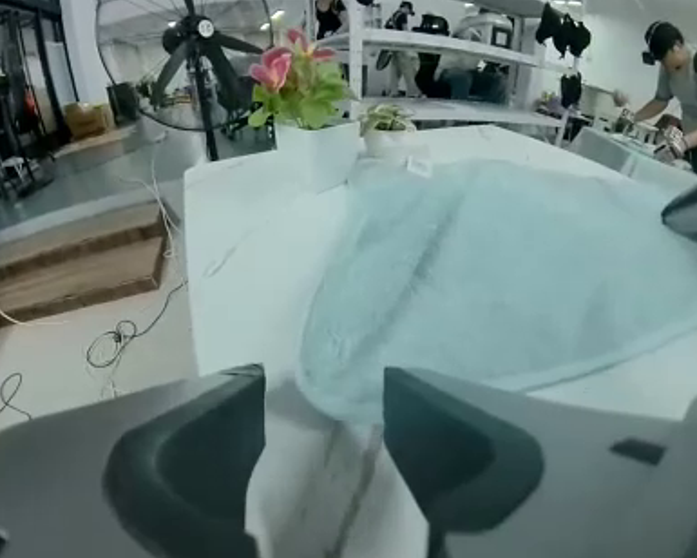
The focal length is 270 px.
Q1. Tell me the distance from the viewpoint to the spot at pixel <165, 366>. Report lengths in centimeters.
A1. Approximately 88.2 centimeters.

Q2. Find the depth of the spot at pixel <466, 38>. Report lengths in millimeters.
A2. Depth: 1285 millimeters.

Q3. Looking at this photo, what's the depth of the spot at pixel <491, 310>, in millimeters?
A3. I'd estimate 158 millimeters.

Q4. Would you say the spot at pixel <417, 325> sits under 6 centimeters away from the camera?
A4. Nope.

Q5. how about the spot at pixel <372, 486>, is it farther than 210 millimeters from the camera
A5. Nope.

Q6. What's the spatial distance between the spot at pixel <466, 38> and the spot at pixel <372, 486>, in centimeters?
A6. It comes to 211.4 centimeters.

